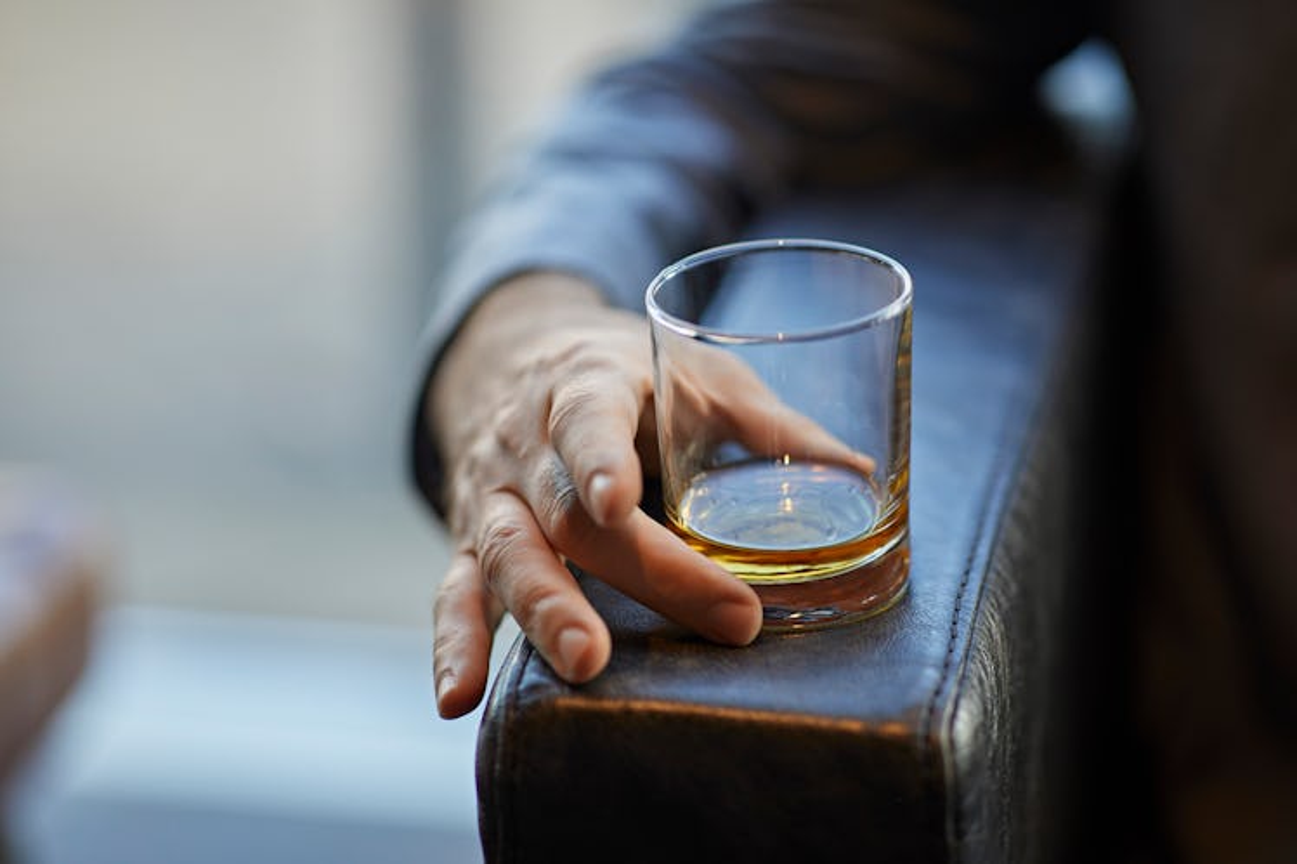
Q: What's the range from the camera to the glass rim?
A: Its depth is about 70.0 centimetres.
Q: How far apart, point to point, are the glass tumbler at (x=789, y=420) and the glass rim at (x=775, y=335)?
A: 3.9 centimetres
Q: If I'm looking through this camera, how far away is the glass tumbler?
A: Roughly 73.1 centimetres from the viewpoint.
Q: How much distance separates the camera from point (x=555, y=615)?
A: Close to 69.3 centimetres.
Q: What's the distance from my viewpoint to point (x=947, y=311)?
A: Approximately 93.0 centimetres.
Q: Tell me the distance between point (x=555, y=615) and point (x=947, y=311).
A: roughly 29.3 centimetres
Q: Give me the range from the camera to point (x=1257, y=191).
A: Approximately 95.5 centimetres.
